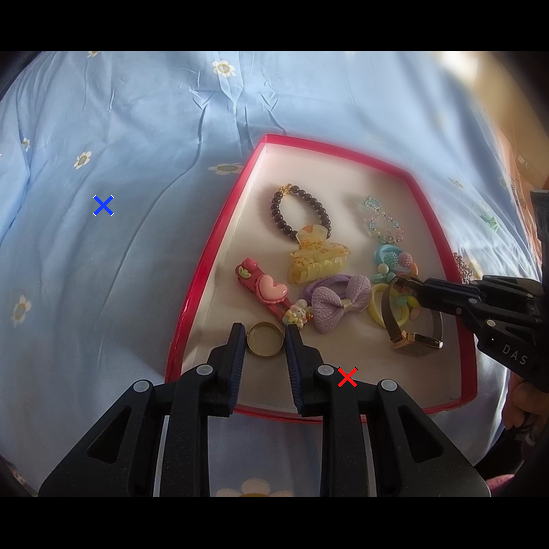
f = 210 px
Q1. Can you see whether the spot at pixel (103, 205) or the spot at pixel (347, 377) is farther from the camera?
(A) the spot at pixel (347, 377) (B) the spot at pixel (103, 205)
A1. (B)

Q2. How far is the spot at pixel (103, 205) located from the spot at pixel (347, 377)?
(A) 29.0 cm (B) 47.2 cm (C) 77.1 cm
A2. (A)

